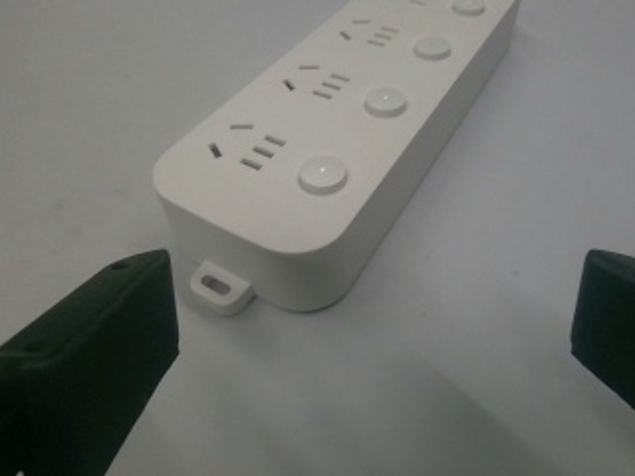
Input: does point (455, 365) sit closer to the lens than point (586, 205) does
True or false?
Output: true
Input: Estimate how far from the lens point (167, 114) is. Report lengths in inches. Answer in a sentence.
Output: The camera depth at point (167, 114) is 8.1 inches.
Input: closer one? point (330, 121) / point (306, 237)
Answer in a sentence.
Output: Comparing point (330, 121) with point (306, 237), the nearer to the camera is point (306, 237).
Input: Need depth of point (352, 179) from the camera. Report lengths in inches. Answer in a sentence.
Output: From the viewpoint of this photo, point (352, 179) is 5.1 inches away.
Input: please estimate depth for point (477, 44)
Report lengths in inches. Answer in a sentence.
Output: The distance from the camera to point (477, 44) is 6.8 inches.
